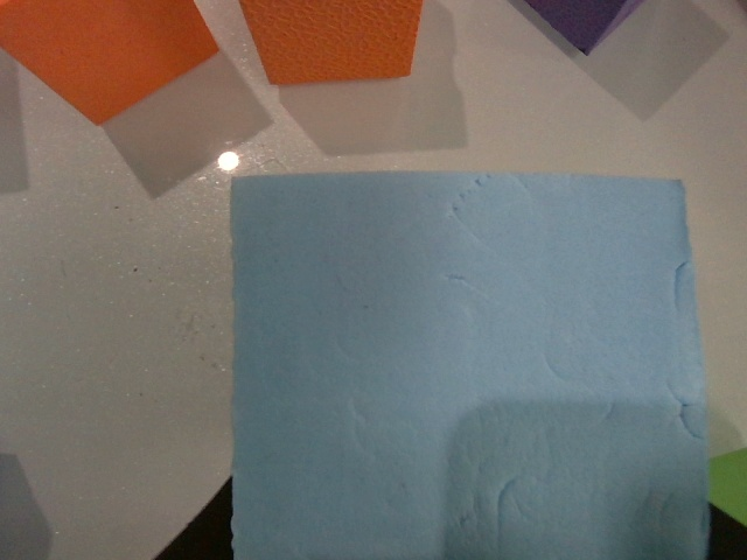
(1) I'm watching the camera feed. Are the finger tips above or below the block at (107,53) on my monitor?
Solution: Below.
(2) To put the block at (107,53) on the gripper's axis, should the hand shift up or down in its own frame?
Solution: Up.
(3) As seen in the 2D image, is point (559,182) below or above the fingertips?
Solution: Above.
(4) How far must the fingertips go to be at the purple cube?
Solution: 18.0 cm.
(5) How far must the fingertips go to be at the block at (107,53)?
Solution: 16.1 cm.
